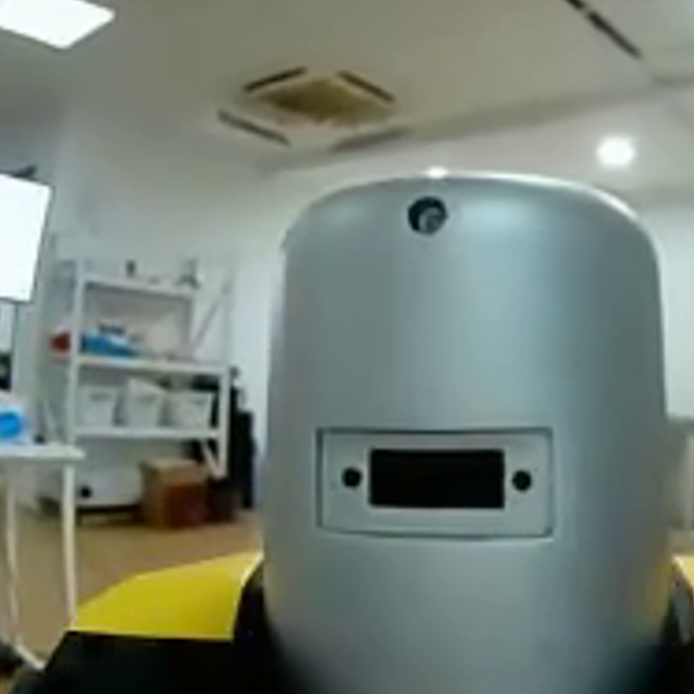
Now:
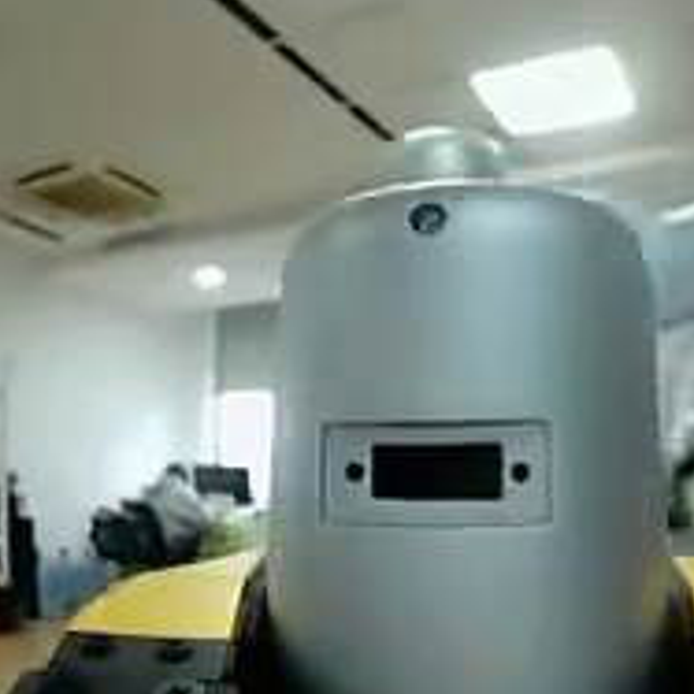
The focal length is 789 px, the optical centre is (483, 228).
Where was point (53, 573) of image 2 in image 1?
[268, 466]
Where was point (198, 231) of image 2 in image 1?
[432, 134]
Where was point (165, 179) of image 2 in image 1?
[397, 85]
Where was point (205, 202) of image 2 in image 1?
[439, 106]
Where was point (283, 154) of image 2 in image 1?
[519, 59]
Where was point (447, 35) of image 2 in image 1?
out of view
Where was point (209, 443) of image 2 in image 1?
hidden
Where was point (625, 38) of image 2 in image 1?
out of view
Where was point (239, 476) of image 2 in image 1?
hidden
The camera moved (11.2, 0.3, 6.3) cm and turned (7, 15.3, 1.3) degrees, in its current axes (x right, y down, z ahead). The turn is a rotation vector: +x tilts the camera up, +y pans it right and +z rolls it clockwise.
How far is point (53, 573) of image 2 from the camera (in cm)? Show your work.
Match in image 1: (268, 466)
Lens distortion: too large to triangulate
Estimated depth ≈ 429.2 cm
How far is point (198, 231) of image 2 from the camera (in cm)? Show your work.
Match in image 1: (432, 134)
Lens distortion: too large to triangulate
Estimated depth ≈ 475.9 cm
